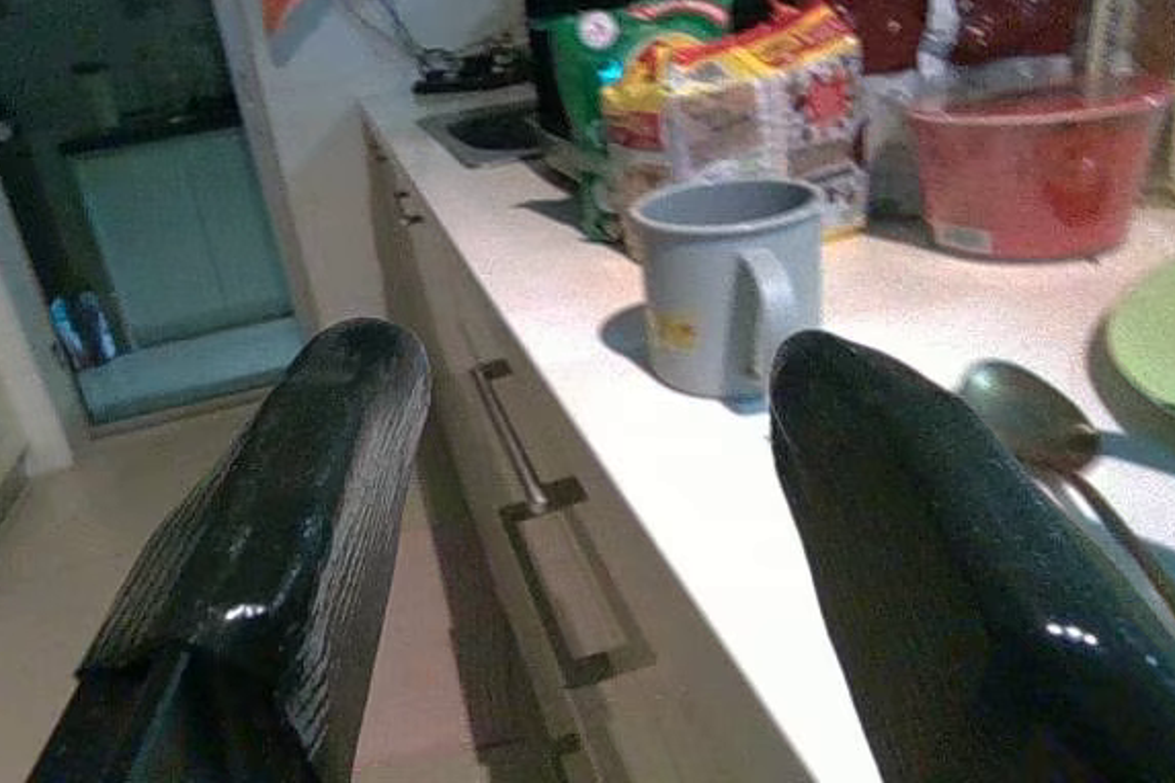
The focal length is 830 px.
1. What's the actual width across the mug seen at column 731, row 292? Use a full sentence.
The mug seen at column 731, row 292 is roughly 3.0 inches across.
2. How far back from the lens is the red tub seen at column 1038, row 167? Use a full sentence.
The camera's distance to the red tub seen at column 1038, row 167 comes out to 16.8 inches.
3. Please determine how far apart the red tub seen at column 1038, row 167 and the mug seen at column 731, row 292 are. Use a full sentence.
From the red tub seen at column 1038, row 167 to the mug seen at column 731, row 292 it is 8.3 inches.
